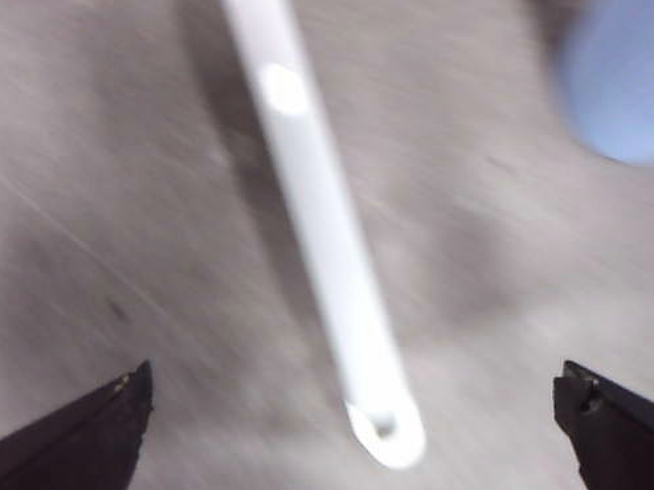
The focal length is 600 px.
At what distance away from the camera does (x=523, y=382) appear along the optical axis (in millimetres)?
208

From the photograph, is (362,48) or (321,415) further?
(362,48)

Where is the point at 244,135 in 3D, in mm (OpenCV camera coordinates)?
(-29, -39, 218)

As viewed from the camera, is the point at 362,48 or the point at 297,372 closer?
the point at 297,372

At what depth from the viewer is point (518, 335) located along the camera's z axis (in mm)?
211

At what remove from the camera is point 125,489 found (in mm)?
118

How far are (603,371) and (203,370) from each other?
0.461 ft

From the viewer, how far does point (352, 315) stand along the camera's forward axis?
0.634ft

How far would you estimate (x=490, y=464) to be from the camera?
202 mm

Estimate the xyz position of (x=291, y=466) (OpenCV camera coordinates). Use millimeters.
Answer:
(-12, 73, 197)

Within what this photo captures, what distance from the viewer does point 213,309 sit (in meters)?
0.20

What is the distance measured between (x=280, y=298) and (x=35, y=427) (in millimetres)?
110

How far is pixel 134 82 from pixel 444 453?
0.551ft

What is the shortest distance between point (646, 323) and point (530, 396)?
0.173 feet

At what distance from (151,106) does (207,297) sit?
0.07 metres

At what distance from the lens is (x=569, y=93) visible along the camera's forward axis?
222mm

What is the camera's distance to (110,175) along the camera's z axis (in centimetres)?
21.1

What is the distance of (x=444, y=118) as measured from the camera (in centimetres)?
22.6

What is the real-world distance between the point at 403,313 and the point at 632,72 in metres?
0.11

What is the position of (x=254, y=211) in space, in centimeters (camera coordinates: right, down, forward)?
(-2.5, -1.2, 21.3)
